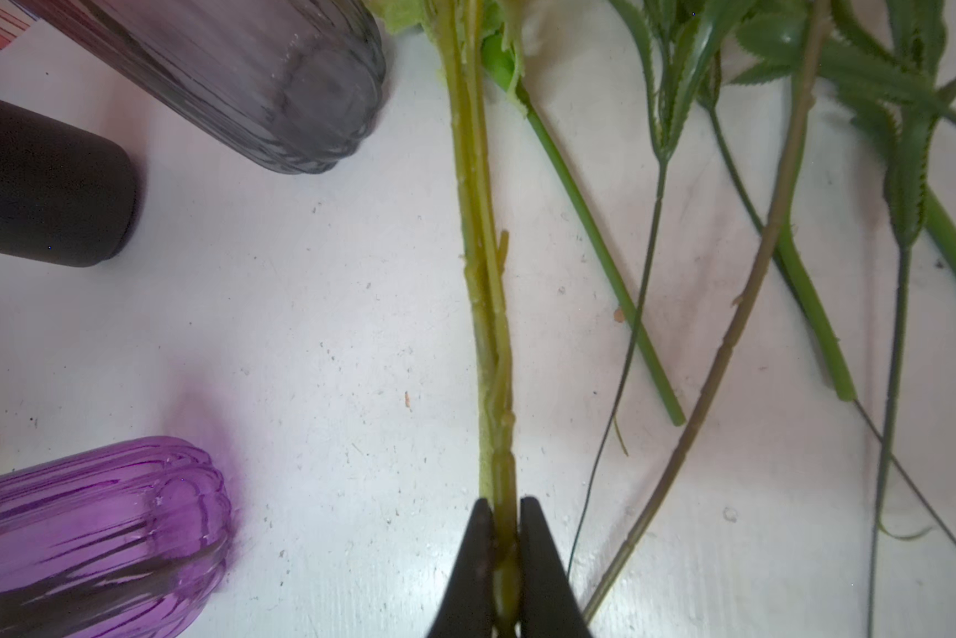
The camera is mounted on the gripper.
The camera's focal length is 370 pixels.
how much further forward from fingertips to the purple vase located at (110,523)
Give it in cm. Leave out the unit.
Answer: 5.6
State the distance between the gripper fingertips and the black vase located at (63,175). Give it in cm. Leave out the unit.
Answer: 37.8
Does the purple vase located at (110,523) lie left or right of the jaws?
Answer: left
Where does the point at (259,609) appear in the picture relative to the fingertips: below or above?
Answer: below
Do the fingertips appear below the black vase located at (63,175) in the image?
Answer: yes
